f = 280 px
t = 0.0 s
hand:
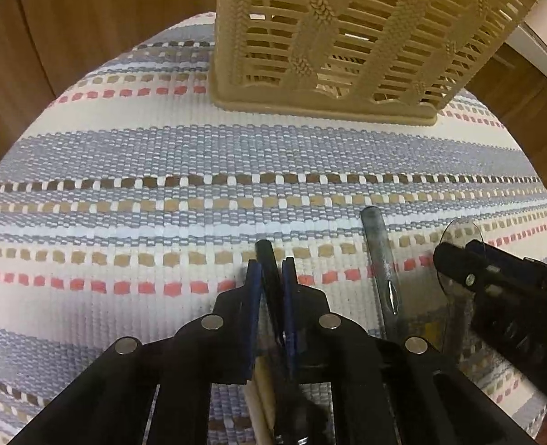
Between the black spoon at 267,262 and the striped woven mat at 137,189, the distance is 0.078m.
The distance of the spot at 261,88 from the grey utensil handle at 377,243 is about 0.112m.
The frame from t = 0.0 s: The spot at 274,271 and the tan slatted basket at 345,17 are 0.127m apart.
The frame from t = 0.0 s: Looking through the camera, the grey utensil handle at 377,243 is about 0.147m away.
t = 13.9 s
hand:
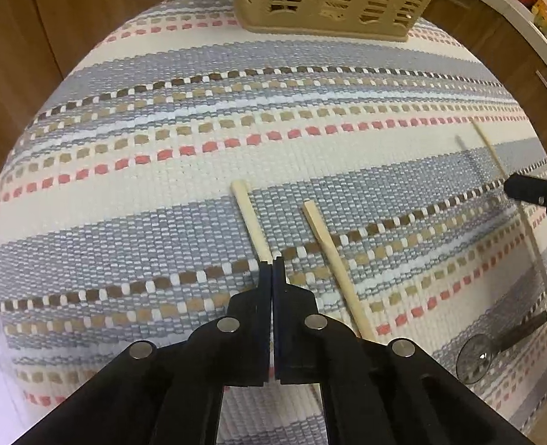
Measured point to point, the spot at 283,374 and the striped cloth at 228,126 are 0.134m apart.
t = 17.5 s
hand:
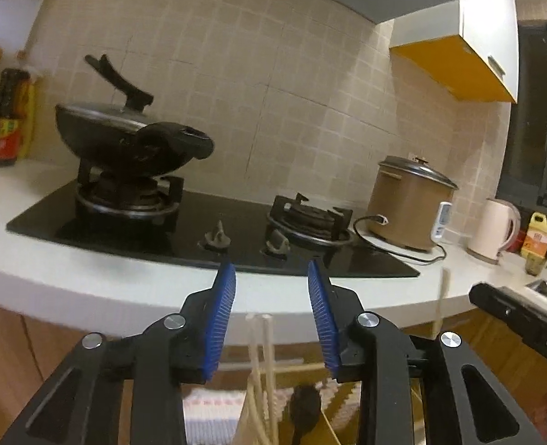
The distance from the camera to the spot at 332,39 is 0.792m.
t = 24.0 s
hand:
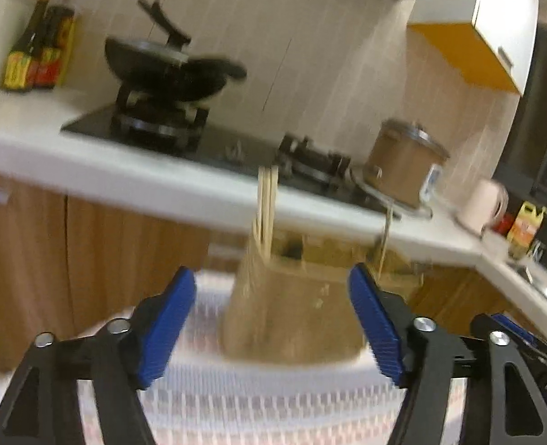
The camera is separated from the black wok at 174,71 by 0.416m.
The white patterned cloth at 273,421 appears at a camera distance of 0.222m.
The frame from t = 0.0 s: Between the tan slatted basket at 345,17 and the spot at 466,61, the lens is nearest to the tan slatted basket at 345,17.
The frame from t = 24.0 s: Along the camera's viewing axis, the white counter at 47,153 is 0.266m out.
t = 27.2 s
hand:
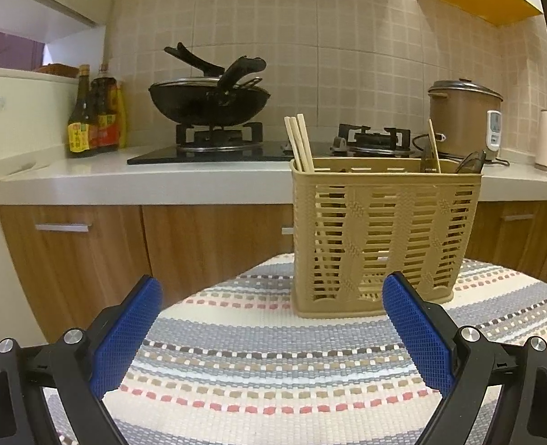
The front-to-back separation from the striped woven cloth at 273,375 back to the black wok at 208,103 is 0.337m.
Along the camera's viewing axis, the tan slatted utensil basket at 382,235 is 0.226m out.
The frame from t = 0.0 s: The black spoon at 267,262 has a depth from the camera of 0.131m.
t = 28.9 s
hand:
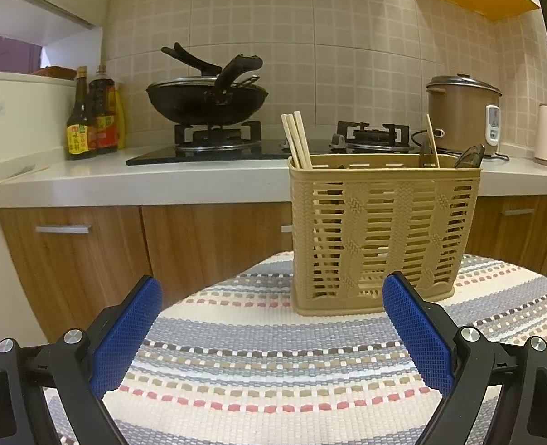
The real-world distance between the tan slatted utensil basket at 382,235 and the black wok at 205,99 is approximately 0.463m.
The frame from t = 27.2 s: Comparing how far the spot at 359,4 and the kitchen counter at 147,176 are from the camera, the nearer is the kitchen counter at 147,176.
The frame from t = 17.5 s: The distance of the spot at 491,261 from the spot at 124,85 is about 1.273m.
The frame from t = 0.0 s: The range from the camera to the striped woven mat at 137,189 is 0.135m.
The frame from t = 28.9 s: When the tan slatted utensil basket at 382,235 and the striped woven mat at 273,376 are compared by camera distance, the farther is the tan slatted utensil basket.
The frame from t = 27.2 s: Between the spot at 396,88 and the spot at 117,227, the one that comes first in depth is the spot at 117,227.
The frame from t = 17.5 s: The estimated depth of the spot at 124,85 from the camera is 0.399m.
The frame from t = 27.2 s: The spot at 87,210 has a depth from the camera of 0.402m.
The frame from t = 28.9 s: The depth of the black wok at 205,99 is 0.525m.
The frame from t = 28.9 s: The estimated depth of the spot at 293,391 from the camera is 0.181m.
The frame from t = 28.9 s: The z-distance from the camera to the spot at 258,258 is 0.448m.
